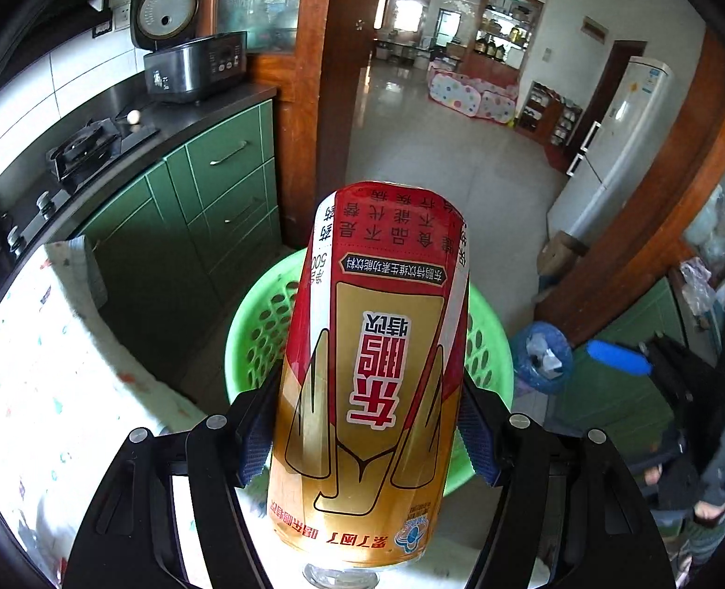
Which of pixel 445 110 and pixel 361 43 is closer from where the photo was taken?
pixel 361 43

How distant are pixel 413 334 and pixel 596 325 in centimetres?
114.4

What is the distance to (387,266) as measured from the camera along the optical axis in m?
0.09

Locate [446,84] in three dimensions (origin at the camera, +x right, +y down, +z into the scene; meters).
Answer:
(1.027, -2.602, 2.771)

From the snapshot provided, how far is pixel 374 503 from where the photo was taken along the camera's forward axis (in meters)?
0.07

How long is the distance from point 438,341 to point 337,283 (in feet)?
0.12

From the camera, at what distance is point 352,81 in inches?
31.36

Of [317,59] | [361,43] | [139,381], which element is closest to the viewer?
[139,381]

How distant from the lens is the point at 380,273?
0.09m

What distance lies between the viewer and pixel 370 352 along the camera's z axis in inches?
3.23

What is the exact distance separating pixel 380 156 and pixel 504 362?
78.61 inches

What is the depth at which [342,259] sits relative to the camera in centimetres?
9.4

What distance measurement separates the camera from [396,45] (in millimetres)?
3966

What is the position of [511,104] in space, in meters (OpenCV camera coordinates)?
(1.922, -2.462, 2.760)

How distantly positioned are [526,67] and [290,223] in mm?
3812

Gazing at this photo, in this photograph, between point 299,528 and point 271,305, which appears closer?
point 299,528

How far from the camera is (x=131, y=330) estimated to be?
22.30 inches

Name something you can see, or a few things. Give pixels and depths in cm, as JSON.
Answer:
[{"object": "blue-lined bin", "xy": [544, 358], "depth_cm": 91.3}, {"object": "green perforated basket", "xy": [254, 315], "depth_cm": 26.3}]
